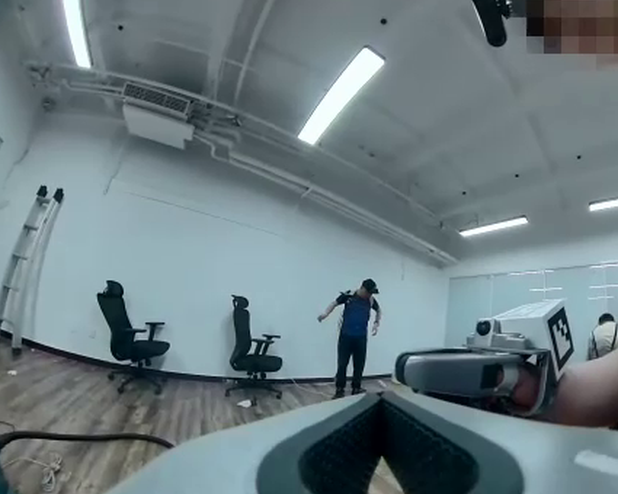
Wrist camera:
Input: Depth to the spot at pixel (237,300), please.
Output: It's 264.5 centimeters away.
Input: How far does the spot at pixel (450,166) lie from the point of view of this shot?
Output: Estimated at 303.7 centimeters.
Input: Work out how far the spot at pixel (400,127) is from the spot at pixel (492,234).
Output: It's about 301.7 centimeters.
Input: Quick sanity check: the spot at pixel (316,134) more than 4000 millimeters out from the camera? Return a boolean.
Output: False
